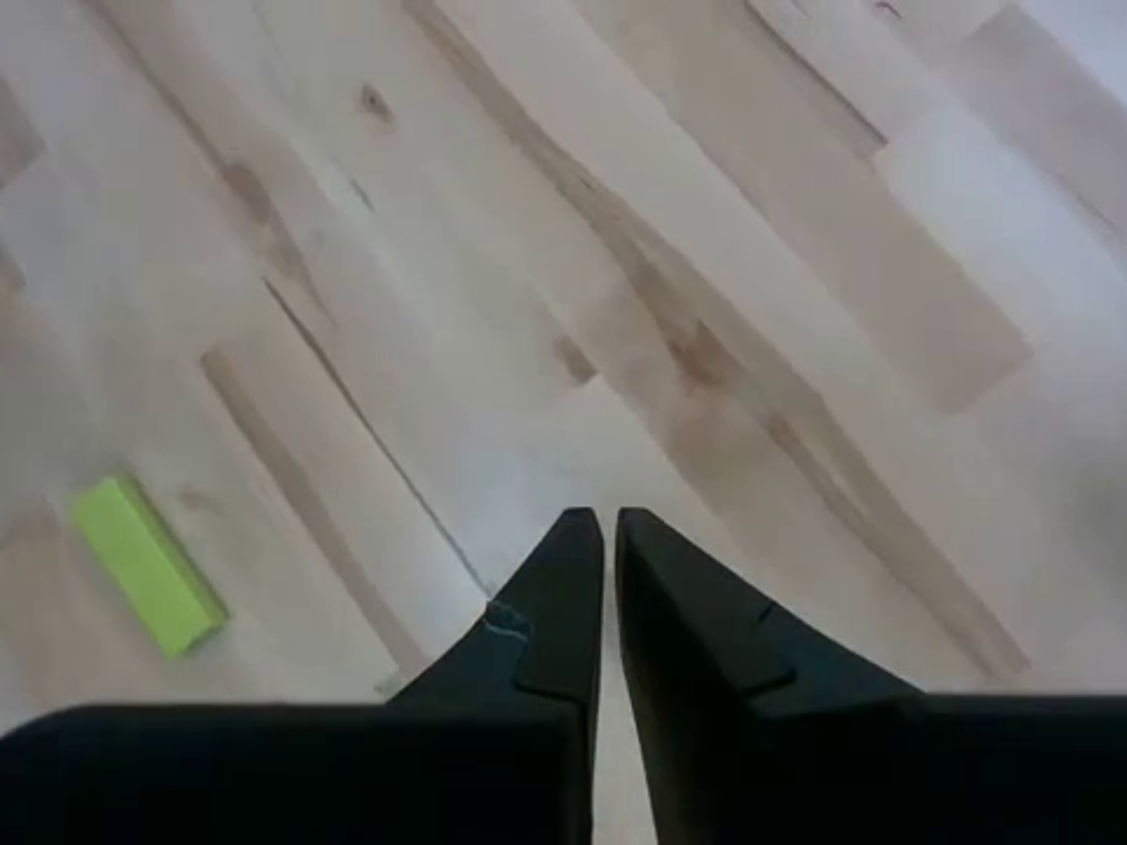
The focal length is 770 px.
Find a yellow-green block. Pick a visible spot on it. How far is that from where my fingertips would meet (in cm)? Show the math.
Where the fingertips would meet: pixel (621, 548), depth ≈ 10.9 cm
Yellow-green block: pixel (163, 585), depth ≈ 30.0 cm
Forward = object depth - fingertip depth = 30.0 - 10.9 = 19.1 cm
Right of the fingertips ≈ -16.2 cm
Down from the fingertips ≈ 4.8 cm
Total distance = √(forward² + right² + down²) = √(19.1² + (-16.2)² + 4.8²) = 25.5 cm
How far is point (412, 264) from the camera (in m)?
0.318
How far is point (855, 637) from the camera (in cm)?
27.7
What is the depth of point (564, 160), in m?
0.315
